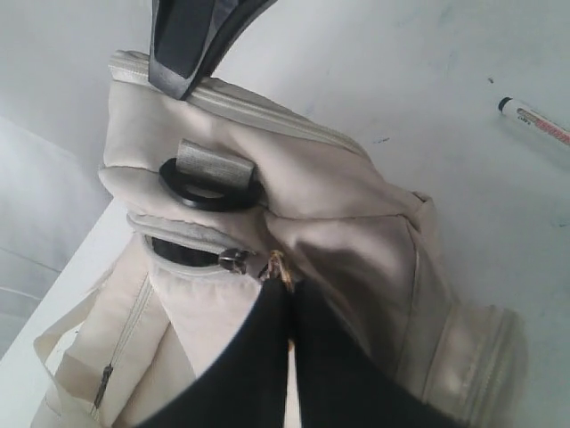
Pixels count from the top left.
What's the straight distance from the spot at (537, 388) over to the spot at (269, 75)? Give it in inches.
about 17.5 in

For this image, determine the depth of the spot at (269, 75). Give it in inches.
about 22.5 in

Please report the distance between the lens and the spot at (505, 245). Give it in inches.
about 11.9 in

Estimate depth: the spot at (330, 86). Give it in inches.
about 19.3 in

